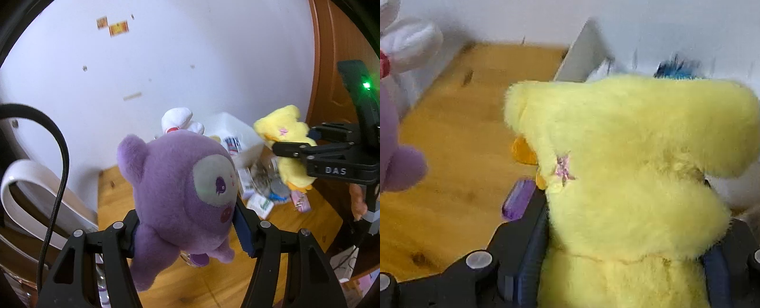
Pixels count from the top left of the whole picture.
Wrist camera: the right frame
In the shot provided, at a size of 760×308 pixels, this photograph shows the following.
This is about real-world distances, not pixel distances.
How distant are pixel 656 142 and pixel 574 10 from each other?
0.507m

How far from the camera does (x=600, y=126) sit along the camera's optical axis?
85 millimetres

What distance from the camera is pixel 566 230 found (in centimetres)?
8.5

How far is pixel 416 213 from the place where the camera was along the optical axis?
42.6 cm

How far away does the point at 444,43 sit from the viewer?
0.672m

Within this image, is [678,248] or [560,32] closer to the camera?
[678,248]

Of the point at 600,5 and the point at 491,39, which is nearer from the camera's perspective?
the point at 600,5

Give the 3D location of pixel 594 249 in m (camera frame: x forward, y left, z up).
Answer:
(0.081, -0.005, -0.023)

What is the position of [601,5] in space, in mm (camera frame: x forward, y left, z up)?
(514, -45, 229)

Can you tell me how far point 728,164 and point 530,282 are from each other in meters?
0.054

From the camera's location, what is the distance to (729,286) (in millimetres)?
68

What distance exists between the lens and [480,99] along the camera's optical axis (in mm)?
547

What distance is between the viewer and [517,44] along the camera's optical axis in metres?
0.626

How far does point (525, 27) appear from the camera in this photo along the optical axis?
589mm

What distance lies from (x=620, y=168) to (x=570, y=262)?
2.7 centimetres

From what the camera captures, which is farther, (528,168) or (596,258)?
(528,168)

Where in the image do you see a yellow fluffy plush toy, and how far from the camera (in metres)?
(631, 210), 0.078 metres

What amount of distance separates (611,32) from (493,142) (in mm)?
231
